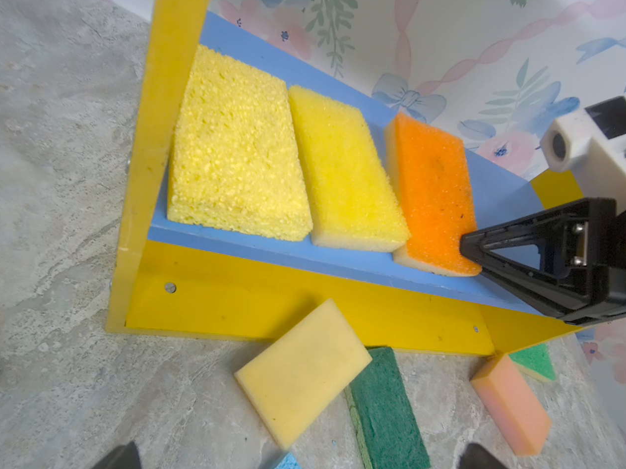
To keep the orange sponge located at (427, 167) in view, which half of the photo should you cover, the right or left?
left
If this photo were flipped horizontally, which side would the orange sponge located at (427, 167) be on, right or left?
left
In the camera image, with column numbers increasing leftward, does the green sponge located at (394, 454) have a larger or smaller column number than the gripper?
smaller
